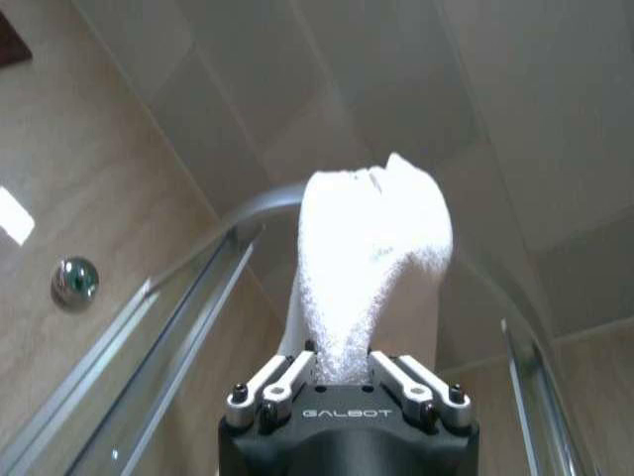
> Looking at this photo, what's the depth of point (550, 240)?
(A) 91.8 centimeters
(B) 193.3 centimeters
(A) 91.8 centimeters
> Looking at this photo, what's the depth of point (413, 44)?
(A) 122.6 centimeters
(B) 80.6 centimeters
(B) 80.6 centimeters
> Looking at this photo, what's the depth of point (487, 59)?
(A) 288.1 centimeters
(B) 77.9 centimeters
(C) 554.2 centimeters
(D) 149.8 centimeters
(B) 77.9 centimeters
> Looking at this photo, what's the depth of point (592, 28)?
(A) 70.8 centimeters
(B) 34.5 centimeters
(A) 70.8 centimeters
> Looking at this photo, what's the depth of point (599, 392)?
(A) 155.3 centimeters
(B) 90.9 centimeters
(B) 90.9 centimeters
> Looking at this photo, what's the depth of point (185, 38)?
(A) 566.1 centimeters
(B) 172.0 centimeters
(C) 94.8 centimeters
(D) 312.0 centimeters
(C) 94.8 centimeters
